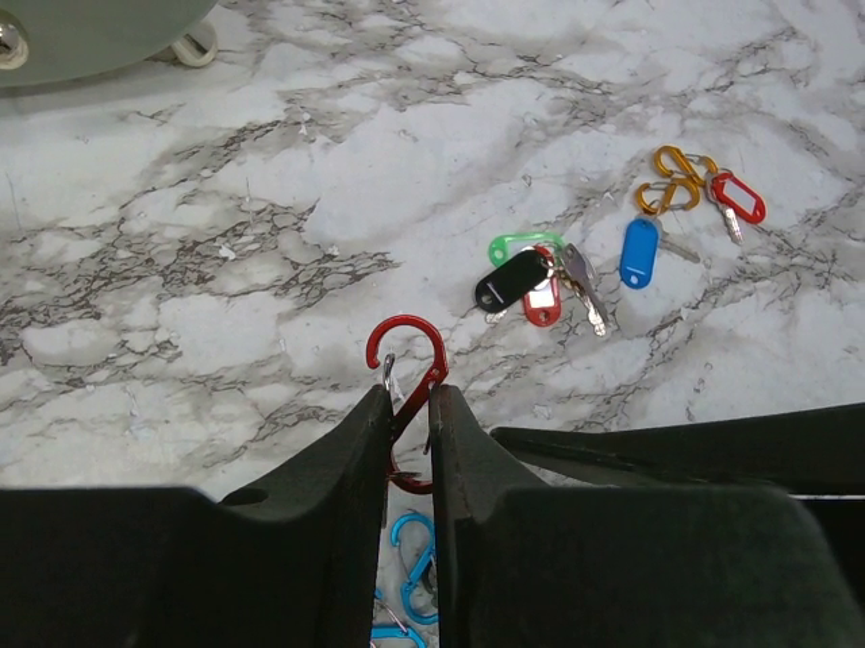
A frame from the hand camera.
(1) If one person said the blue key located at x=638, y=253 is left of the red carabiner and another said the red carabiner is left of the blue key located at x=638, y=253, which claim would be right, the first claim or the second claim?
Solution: the second claim
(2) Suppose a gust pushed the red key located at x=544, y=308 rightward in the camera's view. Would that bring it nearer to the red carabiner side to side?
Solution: no
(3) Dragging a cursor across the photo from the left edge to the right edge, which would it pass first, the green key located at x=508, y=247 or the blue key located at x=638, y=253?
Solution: the green key
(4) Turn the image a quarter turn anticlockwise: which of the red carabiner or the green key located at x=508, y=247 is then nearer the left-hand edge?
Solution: the green key
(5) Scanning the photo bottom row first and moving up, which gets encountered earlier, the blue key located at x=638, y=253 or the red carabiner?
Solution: the red carabiner
